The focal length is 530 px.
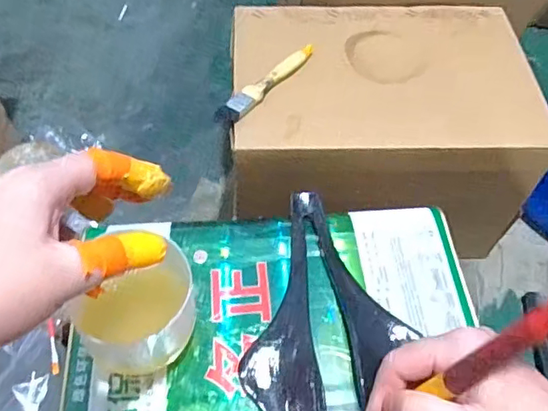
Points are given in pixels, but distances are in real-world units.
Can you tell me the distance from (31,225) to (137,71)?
79.5 centimetres

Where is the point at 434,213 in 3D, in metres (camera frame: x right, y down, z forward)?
(0.158, 0.008, 0.523)

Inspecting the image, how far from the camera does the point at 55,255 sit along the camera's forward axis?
0.770 ft

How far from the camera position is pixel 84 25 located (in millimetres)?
1048

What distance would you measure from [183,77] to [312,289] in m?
0.619

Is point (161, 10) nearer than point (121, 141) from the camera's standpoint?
No

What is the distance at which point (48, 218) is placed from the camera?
9.79 inches

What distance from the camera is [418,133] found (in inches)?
23.17

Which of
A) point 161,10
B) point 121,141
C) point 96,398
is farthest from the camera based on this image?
point 161,10

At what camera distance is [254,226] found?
51.6cm

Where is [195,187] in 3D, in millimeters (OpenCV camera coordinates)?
(-122, -27, 825)

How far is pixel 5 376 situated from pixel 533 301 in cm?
65.9

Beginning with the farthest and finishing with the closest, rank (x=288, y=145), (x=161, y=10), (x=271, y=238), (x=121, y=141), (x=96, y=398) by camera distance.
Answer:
1. (x=161, y=10)
2. (x=121, y=141)
3. (x=288, y=145)
4. (x=271, y=238)
5. (x=96, y=398)

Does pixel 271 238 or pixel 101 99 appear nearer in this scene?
pixel 271 238

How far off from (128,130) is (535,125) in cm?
61.2

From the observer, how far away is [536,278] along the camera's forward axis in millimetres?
751

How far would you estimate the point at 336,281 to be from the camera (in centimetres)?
47.0

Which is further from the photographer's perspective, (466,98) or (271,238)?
(466,98)

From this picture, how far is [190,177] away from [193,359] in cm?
43.2

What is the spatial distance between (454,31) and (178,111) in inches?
18.57

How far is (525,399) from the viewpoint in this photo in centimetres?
25.9

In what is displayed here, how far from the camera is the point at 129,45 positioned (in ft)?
3.338

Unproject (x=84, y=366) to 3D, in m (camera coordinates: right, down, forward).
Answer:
(-0.155, 0.132, 0.434)
